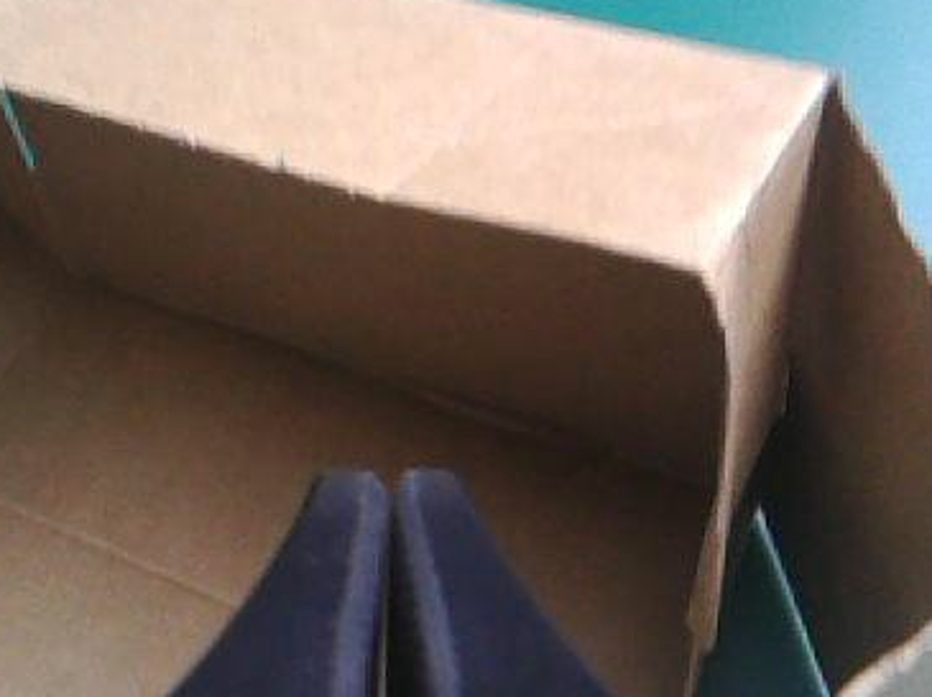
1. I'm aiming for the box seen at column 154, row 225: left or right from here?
That's left.
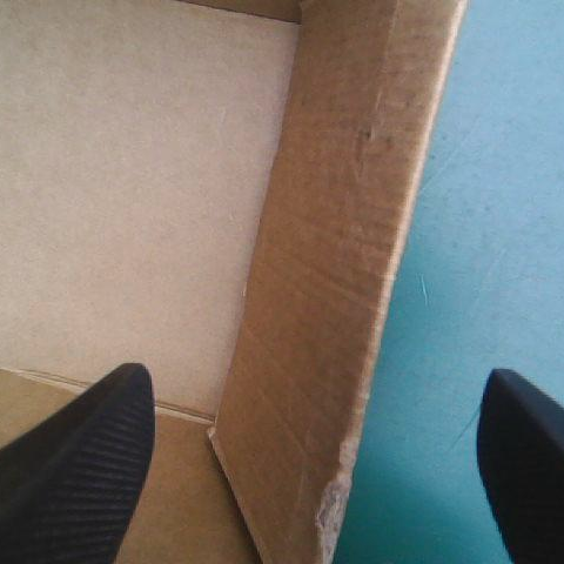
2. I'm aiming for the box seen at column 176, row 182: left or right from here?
That's left.
